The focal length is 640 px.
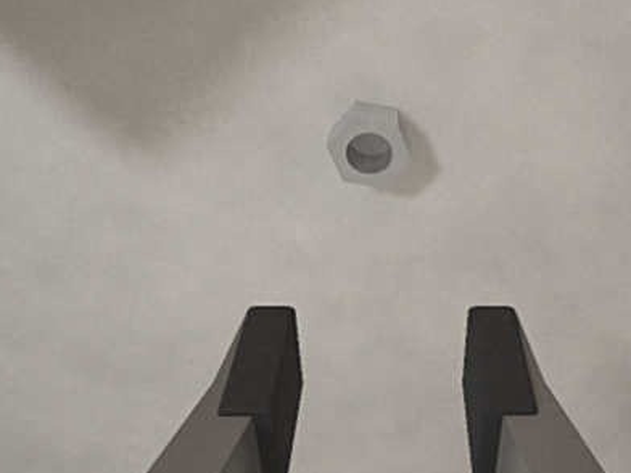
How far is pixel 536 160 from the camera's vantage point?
226 millimetres

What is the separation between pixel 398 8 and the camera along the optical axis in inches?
7.90

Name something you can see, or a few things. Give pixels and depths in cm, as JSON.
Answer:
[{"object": "nut", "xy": [361, 163], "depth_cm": 22.8}]

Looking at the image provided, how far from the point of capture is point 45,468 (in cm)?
36.5

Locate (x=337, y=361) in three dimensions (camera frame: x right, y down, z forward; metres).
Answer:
(0.012, 0.057, 0.298)

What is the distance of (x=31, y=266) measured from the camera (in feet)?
0.926

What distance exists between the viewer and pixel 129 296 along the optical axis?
0.287m

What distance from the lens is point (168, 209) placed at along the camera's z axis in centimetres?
25.8

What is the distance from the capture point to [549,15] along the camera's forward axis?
0.195 m

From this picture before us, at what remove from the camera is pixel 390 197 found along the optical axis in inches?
9.57

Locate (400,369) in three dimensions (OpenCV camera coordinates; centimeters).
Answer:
(4.0, 6.1, 29.8)
